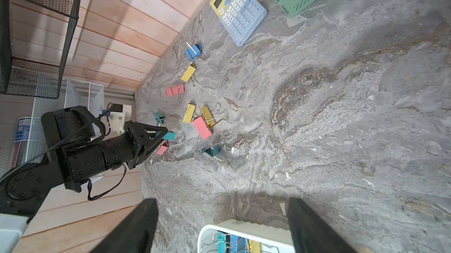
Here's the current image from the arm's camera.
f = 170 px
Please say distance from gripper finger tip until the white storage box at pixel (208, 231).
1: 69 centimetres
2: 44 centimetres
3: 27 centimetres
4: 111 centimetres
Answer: 3
